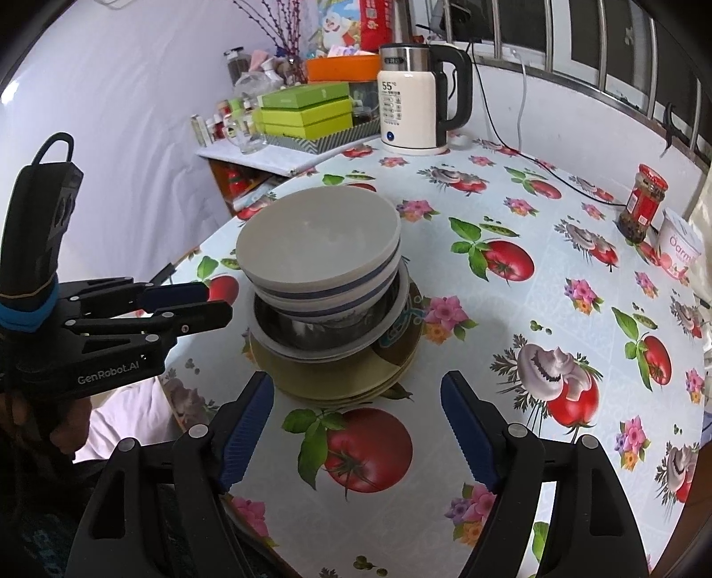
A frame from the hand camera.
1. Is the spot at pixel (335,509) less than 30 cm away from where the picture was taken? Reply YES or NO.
YES.
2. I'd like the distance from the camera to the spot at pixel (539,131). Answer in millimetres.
479 mm.
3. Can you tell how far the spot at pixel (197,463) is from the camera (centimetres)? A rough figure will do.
6 cm.
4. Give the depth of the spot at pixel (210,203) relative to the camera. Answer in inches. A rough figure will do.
41 in.
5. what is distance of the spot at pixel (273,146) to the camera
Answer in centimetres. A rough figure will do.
64 cm.
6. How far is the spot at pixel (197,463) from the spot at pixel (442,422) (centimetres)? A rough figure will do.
18 cm.
